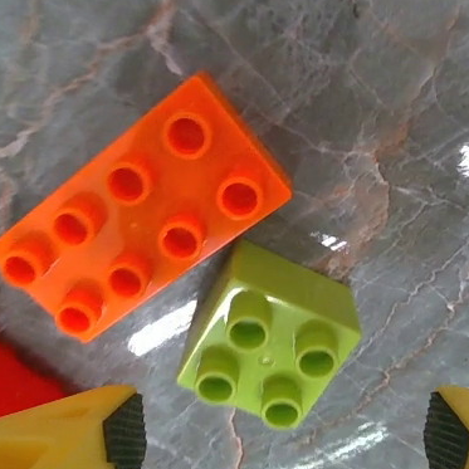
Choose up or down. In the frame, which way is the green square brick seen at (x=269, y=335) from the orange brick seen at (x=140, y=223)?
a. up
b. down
b
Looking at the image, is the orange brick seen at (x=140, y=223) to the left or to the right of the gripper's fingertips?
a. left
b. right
a
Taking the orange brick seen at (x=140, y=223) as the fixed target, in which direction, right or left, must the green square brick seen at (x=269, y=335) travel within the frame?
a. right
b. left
b
